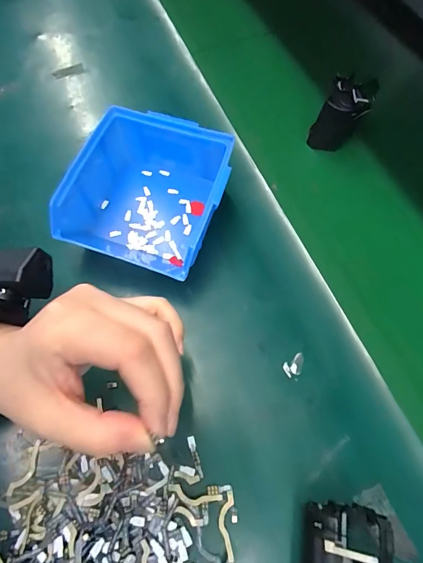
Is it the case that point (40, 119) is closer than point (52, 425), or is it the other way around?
point (52, 425)

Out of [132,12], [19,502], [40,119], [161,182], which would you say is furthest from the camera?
[132,12]

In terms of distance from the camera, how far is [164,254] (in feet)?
1.061

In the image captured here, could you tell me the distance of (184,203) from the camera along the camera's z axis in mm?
339

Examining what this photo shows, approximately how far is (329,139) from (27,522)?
1.409ft

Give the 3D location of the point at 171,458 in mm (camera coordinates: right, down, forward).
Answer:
(-30, 126, 261)

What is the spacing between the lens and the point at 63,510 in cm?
24.4

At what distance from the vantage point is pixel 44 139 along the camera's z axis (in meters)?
0.378

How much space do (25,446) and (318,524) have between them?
20.6 centimetres

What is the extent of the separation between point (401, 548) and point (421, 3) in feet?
2.157

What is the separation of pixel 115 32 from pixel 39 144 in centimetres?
21.6

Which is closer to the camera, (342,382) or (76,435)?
(76,435)

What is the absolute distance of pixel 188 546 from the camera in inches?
9.62

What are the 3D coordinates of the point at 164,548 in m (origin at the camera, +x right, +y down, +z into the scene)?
(-0.032, 0.172, 0.240)

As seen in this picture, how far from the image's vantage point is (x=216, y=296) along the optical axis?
1.012ft

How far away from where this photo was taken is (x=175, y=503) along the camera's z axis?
25.1 cm

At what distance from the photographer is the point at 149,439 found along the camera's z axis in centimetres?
15.9

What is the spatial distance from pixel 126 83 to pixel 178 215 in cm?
23.5

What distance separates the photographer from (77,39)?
17.48 inches

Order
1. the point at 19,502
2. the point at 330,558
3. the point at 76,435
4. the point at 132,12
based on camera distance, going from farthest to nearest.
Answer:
the point at 132,12 → the point at 19,502 → the point at 330,558 → the point at 76,435

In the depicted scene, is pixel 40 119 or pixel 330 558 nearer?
pixel 330 558

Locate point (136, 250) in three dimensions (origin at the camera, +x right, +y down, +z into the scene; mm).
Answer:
(-71, -30, 323)

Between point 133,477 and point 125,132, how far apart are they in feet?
0.946
